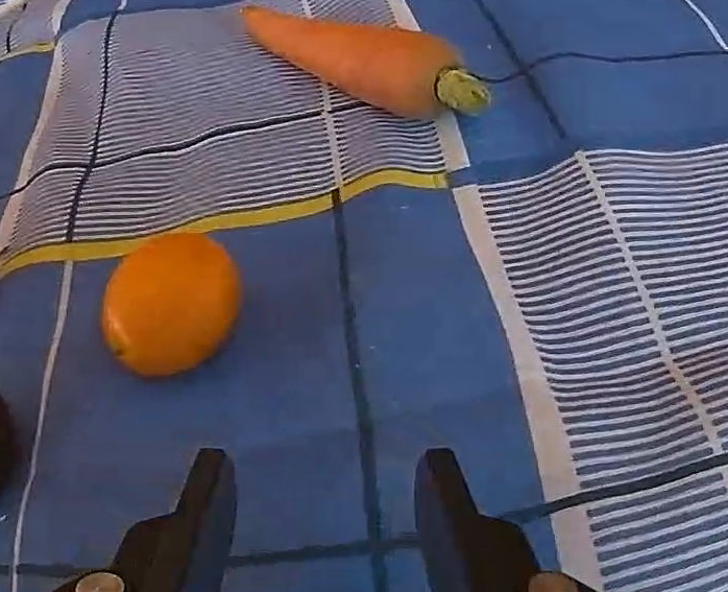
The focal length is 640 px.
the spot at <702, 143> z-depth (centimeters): 19
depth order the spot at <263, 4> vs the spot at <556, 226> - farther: spot at <263, 4>
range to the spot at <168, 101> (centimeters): 25
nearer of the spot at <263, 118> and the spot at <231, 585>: spot at <231, 585>
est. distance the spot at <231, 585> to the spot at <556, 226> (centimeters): 13
